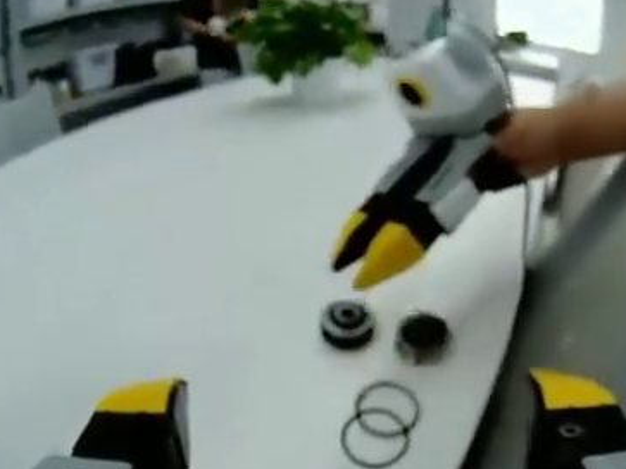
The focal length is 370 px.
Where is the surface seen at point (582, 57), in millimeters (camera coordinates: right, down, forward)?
(3347, -2197, 3288)

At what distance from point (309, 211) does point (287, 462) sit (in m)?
0.316

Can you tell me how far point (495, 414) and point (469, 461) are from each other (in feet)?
0.145

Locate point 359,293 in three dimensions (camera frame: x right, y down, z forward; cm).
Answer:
(4.2, 5.5, 33.3)

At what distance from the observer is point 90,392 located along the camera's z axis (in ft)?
0.793

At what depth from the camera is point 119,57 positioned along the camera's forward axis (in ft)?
6.358

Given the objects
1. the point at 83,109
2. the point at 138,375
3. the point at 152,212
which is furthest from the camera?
the point at 83,109

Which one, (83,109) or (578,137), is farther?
(83,109)

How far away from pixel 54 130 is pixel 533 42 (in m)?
5.017

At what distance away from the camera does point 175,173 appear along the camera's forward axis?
59.6 cm

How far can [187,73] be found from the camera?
2.310 meters

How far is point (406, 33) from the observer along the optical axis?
4.245 meters

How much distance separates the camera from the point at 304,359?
0.275m

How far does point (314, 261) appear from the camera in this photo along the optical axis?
0.377 meters

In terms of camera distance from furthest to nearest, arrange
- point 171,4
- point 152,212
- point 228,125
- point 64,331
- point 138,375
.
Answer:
point 171,4 → point 228,125 → point 152,212 → point 64,331 → point 138,375

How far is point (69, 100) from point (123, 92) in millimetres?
349

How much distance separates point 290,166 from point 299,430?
0.440 m

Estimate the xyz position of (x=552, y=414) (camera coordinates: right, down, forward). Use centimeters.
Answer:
(6.1, 4.9, 7.3)

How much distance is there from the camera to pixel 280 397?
24.6 cm

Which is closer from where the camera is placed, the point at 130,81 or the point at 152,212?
the point at 152,212

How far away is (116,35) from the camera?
206.0 cm

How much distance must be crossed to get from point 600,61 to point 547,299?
490.3 centimetres

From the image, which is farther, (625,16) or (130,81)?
(625,16)
